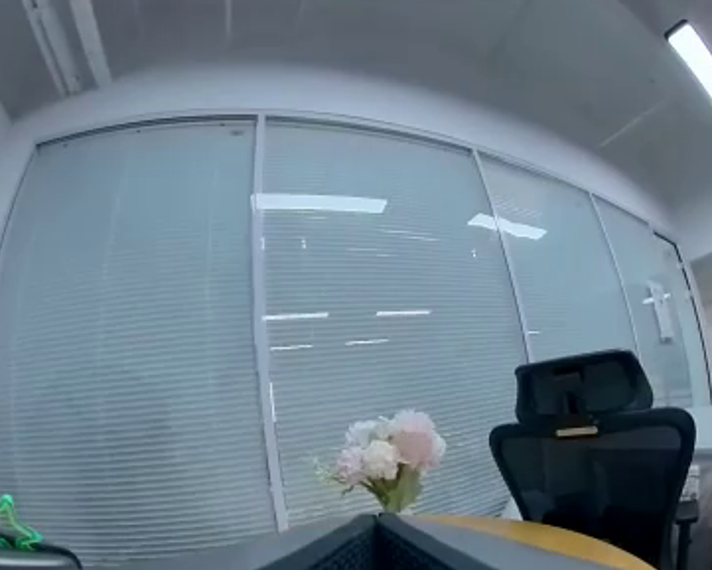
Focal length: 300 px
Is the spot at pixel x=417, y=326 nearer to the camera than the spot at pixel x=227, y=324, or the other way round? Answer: the spot at pixel x=227, y=324
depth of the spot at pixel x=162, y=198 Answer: about 1067 millimetres
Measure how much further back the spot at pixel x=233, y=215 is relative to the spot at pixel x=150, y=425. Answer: about 356 millimetres
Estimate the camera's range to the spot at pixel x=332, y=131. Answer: about 1397 millimetres
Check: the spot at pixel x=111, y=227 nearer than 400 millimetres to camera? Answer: no
